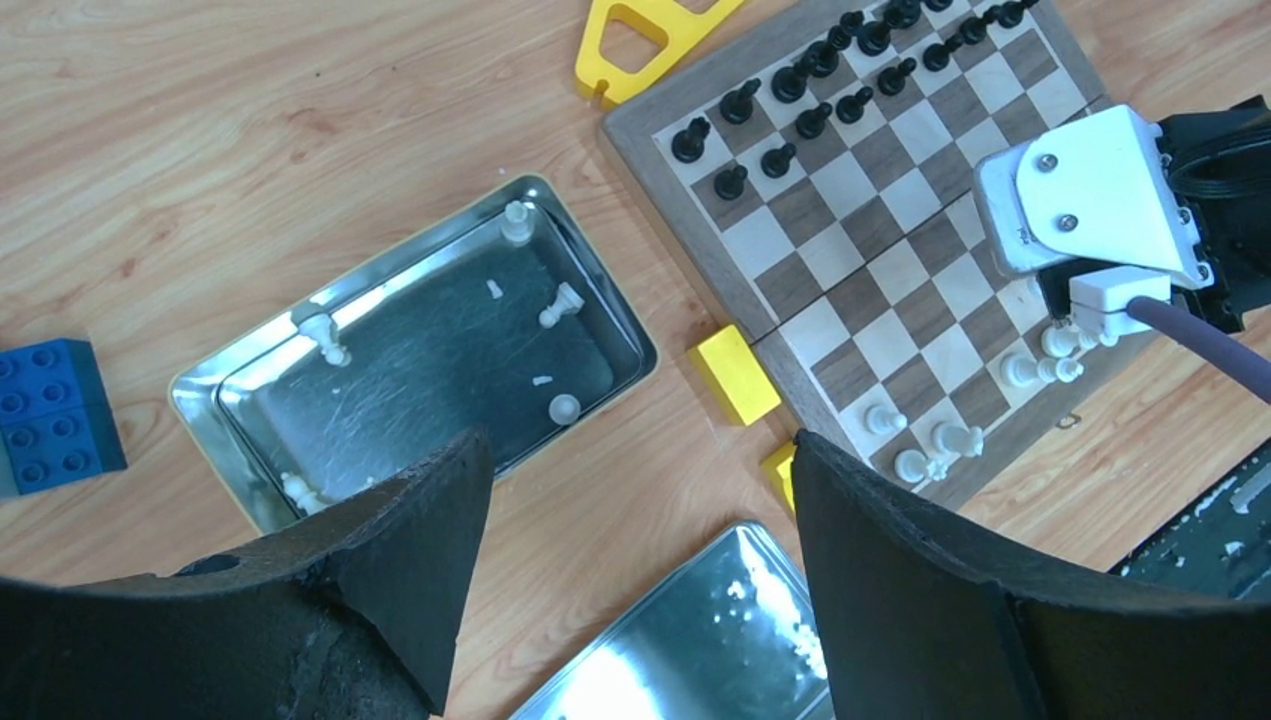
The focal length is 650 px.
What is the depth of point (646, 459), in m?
0.356
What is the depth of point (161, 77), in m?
0.321
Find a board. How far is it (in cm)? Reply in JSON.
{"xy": [876, 308], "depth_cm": 36.1}
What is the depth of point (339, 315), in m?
0.328
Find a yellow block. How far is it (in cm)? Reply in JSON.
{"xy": [726, 363], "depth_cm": 34.3}
